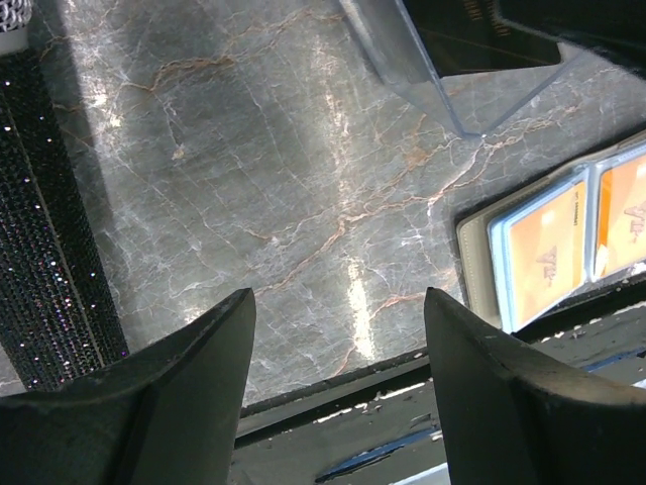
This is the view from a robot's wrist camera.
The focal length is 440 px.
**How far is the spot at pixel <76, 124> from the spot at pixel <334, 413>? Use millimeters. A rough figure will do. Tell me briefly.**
Roughly 227 millimetres.

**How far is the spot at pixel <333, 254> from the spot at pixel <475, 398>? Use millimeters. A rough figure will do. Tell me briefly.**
Roughly 138 millimetres.

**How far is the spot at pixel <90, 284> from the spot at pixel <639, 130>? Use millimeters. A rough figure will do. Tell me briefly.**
Roughly 285 millimetres.

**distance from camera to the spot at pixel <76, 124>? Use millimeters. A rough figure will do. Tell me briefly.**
160 millimetres.

